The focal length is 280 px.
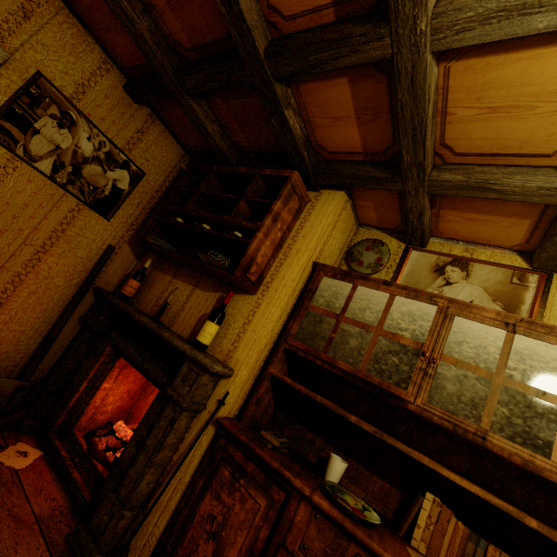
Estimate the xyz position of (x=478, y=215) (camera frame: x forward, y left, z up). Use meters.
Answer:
(1.94, -1.39, 0.44)

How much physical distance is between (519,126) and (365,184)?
862mm

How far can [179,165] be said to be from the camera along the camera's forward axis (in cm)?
304

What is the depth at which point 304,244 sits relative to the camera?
2.16 metres

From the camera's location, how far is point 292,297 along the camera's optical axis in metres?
2.06

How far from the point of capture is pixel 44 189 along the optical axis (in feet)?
7.22

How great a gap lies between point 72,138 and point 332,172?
2.10 metres

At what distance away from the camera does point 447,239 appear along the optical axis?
7.53ft

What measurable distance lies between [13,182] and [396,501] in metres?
3.32

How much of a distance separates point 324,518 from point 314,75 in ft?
7.65

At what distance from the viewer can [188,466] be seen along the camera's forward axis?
1710 millimetres

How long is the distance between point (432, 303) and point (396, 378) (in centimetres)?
48

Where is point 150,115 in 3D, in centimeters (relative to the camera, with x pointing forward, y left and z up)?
(267, 123, 156)

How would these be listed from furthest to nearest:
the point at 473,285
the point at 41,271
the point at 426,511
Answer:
the point at 41,271 > the point at 473,285 > the point at 426,511

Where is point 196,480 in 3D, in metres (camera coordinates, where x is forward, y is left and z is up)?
(1.62, 0.48, -1.18)

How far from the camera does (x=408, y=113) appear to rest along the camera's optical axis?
1424 millimetres

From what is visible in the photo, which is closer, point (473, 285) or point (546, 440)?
point (546, 440)

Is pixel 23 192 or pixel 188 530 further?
pixel 23 192

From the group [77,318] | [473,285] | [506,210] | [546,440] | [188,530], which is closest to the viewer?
[546,440]

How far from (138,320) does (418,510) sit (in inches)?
84.5

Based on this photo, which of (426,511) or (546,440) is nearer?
(546,440)

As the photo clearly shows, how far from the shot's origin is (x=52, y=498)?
1.79 meters

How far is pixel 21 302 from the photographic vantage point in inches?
89.4
